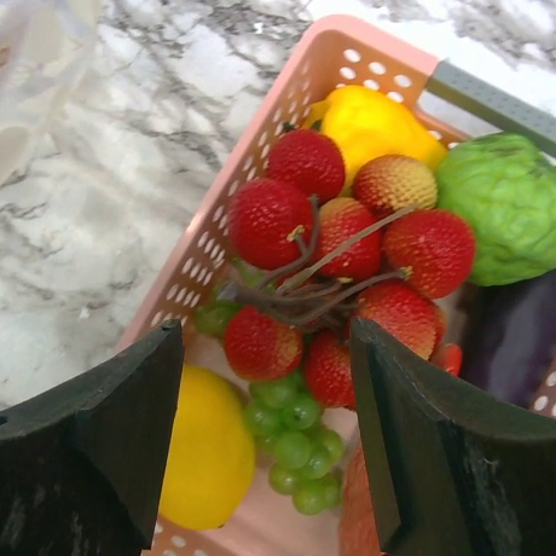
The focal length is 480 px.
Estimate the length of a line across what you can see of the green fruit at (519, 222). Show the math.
Actual span ≈ 7.0 cm
Edge pixels: (483, 136), (541, 273)
Span in pixels = √((541 - 483)² + (273 - 136)²) = 149 px
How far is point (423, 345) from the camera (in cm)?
19.7
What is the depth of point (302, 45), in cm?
23.3
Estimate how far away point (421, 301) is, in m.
0.199
